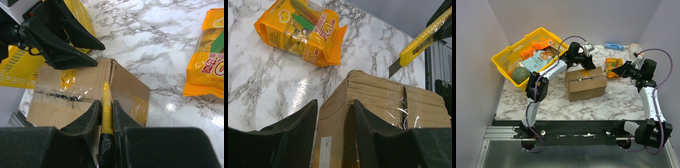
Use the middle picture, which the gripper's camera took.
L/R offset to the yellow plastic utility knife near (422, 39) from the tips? 10cm right
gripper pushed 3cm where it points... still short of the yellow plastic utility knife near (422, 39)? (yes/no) yes
